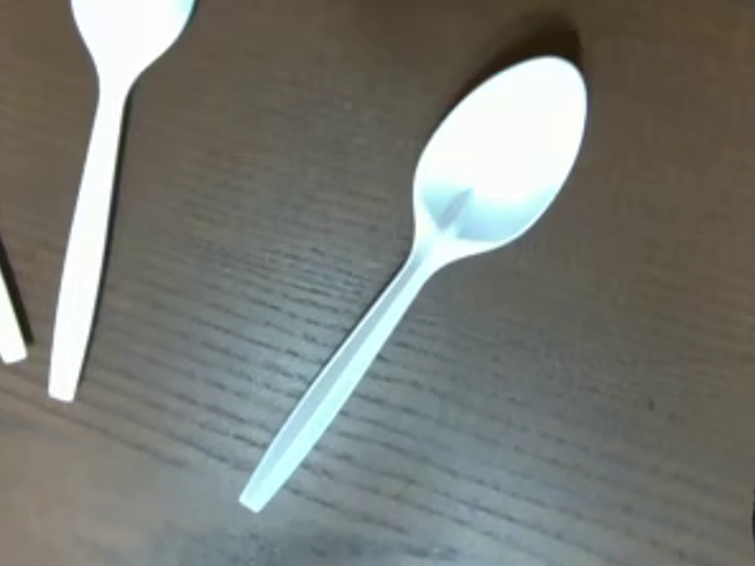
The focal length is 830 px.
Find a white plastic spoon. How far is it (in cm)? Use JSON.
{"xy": [501, 151], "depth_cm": 22.8}
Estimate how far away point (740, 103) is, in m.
0.23
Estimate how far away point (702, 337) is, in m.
0.24
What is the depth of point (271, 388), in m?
0.26
